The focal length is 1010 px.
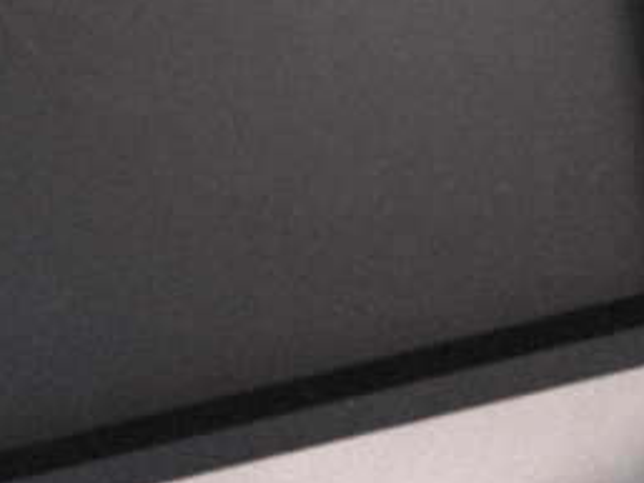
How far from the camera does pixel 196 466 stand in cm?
17.1

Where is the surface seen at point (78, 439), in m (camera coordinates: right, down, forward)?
(-0.044, 0.036, 0.178)

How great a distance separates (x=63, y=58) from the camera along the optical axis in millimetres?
167

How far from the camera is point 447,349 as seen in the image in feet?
0.616

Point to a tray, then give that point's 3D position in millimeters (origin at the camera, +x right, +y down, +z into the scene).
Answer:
[51,143], at (-46, -17, 169)

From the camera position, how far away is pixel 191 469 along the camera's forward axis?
171 millimetres

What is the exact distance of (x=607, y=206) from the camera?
0.629 ft

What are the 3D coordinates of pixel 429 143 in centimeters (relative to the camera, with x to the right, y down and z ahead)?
(1.8, -1.7, 18.3)

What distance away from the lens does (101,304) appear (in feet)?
0.581

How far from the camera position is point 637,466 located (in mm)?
208

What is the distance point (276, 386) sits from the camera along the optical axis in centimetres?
18.5
